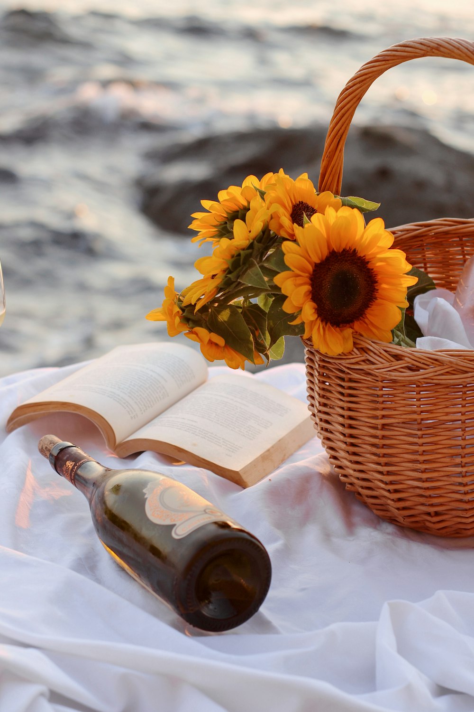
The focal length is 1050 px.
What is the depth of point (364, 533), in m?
0.917
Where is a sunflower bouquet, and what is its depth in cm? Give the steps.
Location: (289, 274)
Edge pixels: (166, 287), (411, 266)
Apparent size = √((411 - 166)² + (287 - 266)²) = 246 px
Real size ≈ 19.1 cm
Depth = focal length · real size / apparent size = 1050 · 19.1 / 246 = 81.5 cm
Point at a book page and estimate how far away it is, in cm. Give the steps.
Location: (230, 421)
Edge pixels: (126, 441), (307, 411)
Apparent size = √((307 - 126)² + (441 - 411)²) = 183 px
Real size ≈ 18.6 cm
Depth = focal length · real size / apparent size = 1050 · 18.6 / 183 = 106.7 cm
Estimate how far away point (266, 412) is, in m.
1.082
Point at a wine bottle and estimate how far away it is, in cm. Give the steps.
Location: (170, 539)
Edge pixels: (41, 439), (258, 608)
Apparent size = √((258 - 41)² + (608 - 439)²) = 275 px
Real size ≈ 20.2 cm
Depth = focal length · real size / apparent size = 1050 · 20.2 / 275 = 77.1 cm
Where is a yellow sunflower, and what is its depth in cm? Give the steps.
Location: (344, 280)
Edge pixels: (332, 209), (351, 348)
Apparent size = √((351 - 332)² + (348 - 209)²) = 140 px
Real size ≈ 10.8 cm
Depth = focal length · real size / apparent size = 1050 · 10.8 / 140 = 81.0 cm
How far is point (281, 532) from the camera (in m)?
0.916
